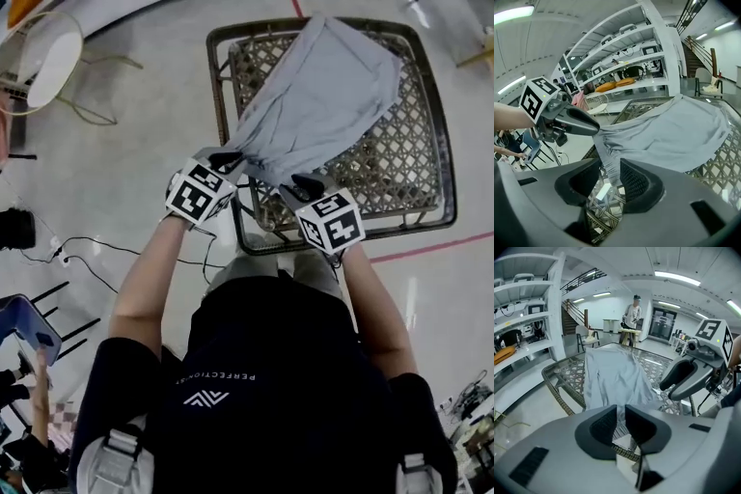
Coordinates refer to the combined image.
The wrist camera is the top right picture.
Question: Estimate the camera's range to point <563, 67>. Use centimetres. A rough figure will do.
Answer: 356 centimetres

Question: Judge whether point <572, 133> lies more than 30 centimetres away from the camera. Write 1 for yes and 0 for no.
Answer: 0

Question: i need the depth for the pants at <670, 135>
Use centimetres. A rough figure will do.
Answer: 19 centimetres

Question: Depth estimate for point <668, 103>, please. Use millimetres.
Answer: 320 millimetres

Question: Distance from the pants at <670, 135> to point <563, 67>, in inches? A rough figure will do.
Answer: 258 inches

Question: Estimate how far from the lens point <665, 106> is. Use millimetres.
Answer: 311 millimetres

